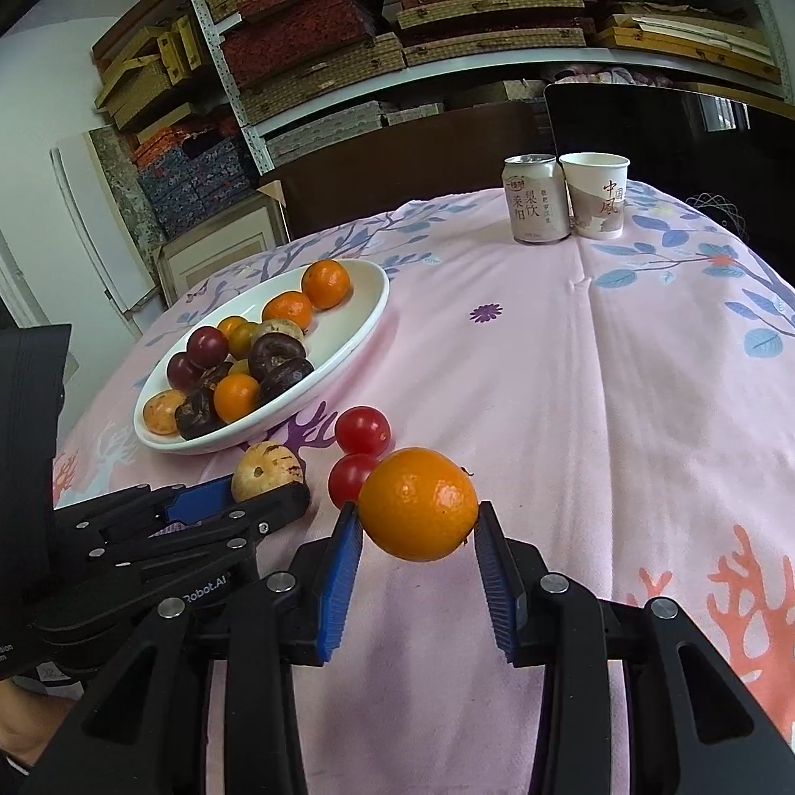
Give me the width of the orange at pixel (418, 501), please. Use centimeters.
3.4 centimeters
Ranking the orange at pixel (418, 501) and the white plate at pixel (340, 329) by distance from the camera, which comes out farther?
the white plate
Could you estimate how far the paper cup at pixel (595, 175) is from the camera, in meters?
0.268 meters
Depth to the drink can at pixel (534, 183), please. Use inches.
11.8 inches
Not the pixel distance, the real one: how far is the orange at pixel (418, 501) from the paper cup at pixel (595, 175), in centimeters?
33.8 centimeters
